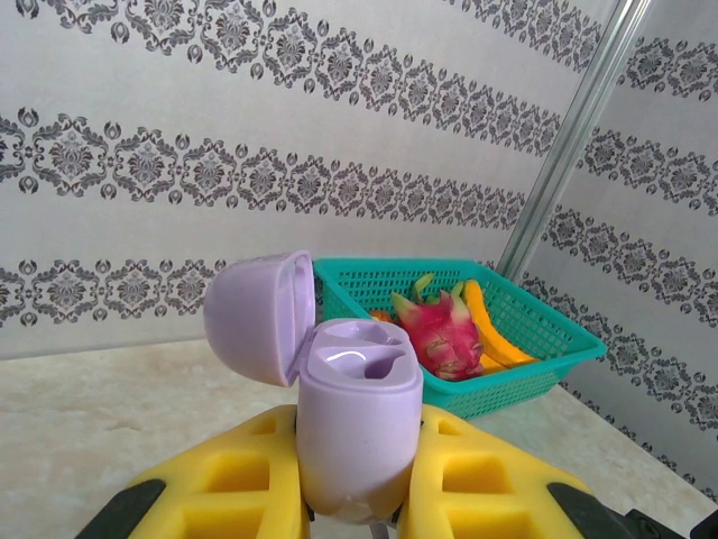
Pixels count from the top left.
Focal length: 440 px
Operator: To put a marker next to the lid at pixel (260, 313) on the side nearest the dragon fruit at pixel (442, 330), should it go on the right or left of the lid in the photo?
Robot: Right
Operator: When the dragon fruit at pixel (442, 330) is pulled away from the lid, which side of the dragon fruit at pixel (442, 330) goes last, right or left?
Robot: Left
